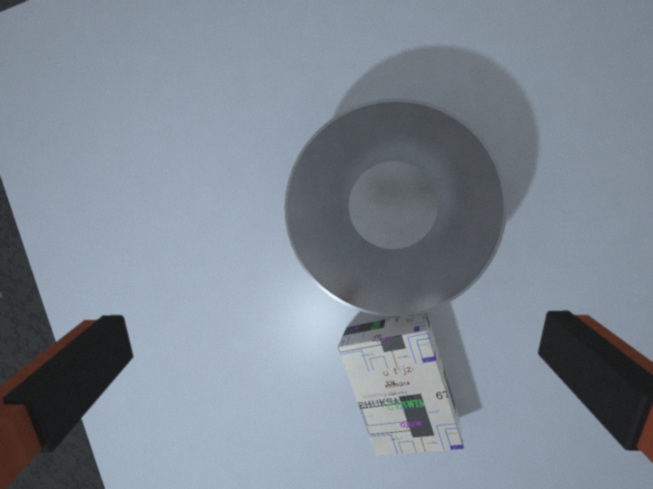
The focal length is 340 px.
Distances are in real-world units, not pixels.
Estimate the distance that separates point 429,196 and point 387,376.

178 millimetres.

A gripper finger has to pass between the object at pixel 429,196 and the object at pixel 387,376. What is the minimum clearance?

33 millimetres.

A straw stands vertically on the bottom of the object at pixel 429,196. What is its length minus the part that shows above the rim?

58 millimetres.

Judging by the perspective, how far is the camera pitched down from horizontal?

70 degrees.

